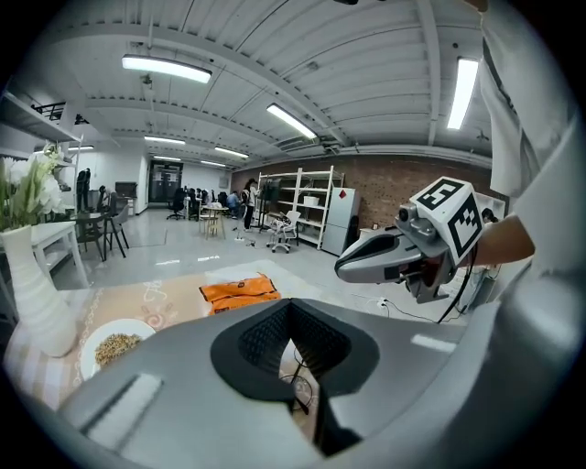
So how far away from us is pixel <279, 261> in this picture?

About 241 centimetres.

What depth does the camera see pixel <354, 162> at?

About 314 centimetres.

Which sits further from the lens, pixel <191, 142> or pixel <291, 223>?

Pixel <191, 142>.

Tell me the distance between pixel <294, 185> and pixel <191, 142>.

About 379 centimetres.

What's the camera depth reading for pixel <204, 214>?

About 319 centimetres.

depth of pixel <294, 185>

About 413 centimetres.

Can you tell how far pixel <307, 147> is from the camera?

About 351 centimetres.

